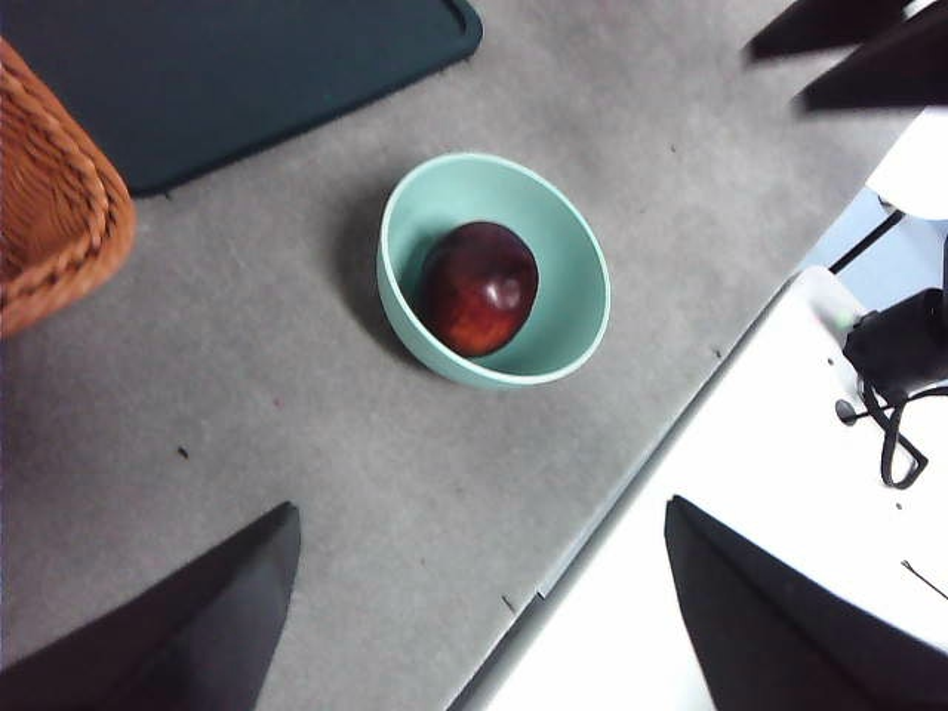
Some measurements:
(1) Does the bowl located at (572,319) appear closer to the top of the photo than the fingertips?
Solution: Yep.
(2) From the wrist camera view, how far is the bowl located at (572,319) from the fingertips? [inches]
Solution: 9.2 in.
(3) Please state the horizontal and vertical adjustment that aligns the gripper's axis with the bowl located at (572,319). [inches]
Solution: 1.7 in right, 1.3 in down.
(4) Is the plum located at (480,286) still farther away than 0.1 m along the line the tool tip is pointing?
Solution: Yep.
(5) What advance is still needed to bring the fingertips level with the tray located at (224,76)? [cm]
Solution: 27.4 cm.
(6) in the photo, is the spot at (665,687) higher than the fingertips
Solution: Nope.
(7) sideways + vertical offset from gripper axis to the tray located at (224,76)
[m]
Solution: 0.136 m left, 0.084 m up.
